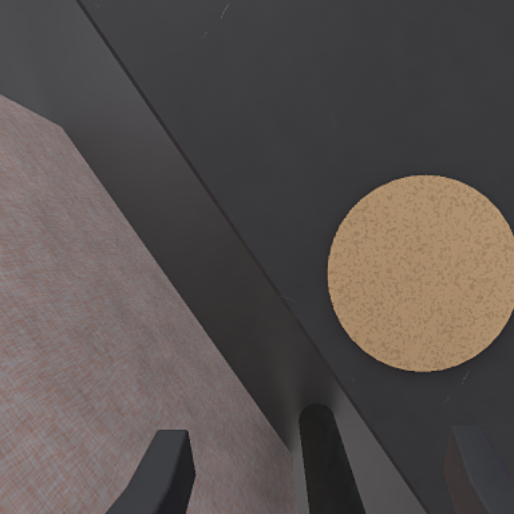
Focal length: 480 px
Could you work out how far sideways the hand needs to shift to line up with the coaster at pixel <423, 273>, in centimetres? Best guess: 5.4 cm to the right.
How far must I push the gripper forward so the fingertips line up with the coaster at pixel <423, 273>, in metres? Approximately 0.128 m.
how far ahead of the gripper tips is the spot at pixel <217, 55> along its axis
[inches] 6.6 in from the fingertips.
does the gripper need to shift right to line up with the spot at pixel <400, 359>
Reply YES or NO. YES
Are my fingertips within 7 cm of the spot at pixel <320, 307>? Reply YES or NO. NO
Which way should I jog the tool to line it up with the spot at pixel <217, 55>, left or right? Left, no doubt.
